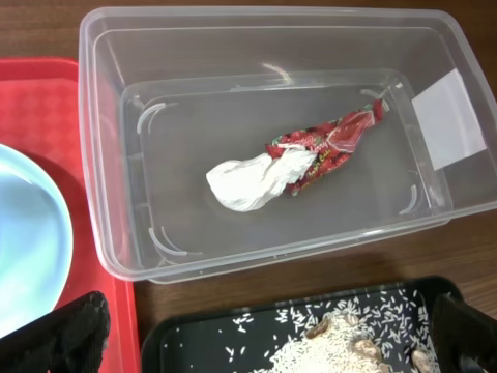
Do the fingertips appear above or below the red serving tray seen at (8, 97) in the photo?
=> below
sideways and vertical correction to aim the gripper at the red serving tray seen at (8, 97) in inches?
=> 9.1 inches to the left; 0.8 inches up
